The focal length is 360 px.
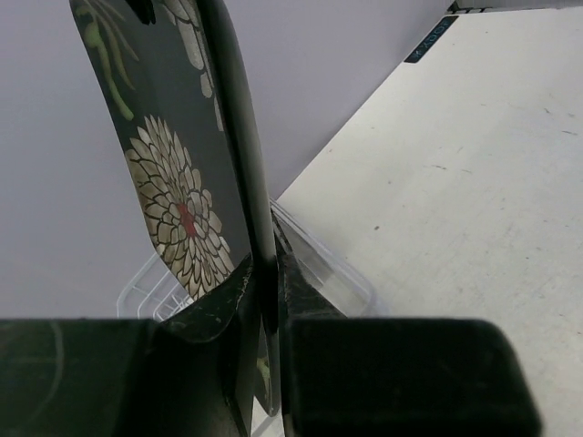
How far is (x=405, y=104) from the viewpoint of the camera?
0.565 meters

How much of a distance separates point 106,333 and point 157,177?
214 mm

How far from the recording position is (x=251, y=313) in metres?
0.096

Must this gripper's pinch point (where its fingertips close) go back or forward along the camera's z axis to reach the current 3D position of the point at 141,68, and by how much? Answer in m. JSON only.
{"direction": "forward", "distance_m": 0.034}

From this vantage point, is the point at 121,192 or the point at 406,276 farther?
the point at 121,192

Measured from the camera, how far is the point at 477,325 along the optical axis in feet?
0.113

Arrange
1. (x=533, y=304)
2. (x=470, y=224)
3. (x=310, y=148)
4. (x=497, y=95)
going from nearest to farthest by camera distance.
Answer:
(x=533, y=304) → (x=470, y=224) → (x=497, y=95) → (x=310, y=148)

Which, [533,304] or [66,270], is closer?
[533,304]

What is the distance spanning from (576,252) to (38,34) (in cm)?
61.1

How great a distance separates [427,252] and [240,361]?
371 millimetres

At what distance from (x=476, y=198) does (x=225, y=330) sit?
40.7 cm

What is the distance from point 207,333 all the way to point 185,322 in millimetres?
11

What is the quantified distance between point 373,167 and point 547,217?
239 millimetres

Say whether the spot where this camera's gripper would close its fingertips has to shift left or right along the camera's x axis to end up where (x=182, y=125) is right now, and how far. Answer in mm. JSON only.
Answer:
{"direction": "left", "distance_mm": 46}

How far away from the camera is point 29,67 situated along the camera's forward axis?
0.427 metres

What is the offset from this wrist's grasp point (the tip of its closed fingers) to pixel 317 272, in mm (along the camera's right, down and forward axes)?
(51, 53, 343)

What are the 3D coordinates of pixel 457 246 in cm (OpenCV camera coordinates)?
(18.9, 2.6, 38.7)

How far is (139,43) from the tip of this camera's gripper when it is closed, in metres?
0.123

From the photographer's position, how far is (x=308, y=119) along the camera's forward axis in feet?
2.036

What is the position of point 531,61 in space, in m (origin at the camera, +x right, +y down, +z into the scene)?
(0.319, -0.207, 0.456)

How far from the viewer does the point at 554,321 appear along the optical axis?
29.8 centimetres

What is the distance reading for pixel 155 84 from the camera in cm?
18.1

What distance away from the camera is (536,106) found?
0.417m

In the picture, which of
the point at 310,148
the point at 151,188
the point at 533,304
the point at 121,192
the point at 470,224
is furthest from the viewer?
the point at 310,148

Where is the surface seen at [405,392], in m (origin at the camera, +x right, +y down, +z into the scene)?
(0.010, 0.014, 0.030)

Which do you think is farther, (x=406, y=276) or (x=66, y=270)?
(x=66, y=270)

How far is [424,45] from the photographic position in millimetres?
619
